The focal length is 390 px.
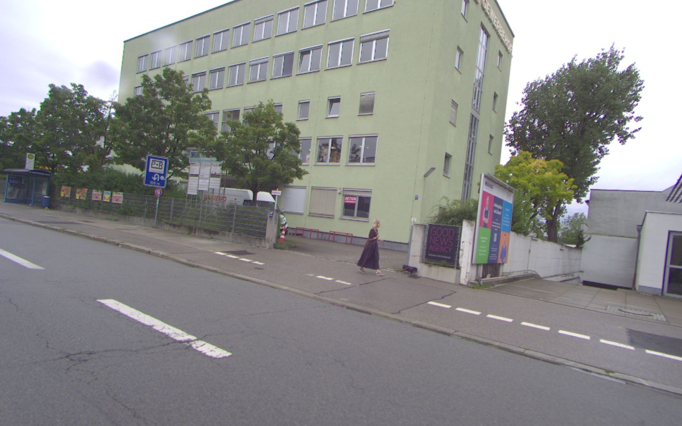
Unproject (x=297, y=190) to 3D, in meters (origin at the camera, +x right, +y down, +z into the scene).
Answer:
(-3.11, -1.54, 28.91)

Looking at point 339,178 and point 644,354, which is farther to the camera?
point 339,178

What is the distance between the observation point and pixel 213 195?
21.2 m

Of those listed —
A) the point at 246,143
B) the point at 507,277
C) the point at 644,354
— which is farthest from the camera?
the point at 246,143

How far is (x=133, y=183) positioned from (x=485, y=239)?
20620 mm

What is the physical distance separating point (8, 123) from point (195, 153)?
27.6 meters

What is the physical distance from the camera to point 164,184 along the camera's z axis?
21670mm

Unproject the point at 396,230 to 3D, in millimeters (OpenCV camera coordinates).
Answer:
(3358, 1004, 23572)

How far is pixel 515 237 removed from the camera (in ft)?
51.1

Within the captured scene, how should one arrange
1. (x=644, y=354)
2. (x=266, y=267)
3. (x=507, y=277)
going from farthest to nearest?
(x=507, y=277), (x=266, y=267), (x=644, y=354)

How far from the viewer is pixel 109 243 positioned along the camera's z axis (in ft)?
48.8

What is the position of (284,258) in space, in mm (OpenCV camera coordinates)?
(-2065, 1619, 14654)

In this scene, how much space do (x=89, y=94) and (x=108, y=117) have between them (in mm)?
3172

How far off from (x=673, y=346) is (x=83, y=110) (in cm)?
3388

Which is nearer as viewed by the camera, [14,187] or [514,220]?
[514,220]

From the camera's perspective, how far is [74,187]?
29.3 meters

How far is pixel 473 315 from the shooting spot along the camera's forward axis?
8354mm

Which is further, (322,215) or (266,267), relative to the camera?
(322,215)

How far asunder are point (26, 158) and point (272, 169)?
2639cm

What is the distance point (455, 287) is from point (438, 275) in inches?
34.4

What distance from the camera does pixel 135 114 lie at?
22.3 metres

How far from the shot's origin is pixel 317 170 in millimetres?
27745

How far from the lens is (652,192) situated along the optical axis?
37457 millimetres
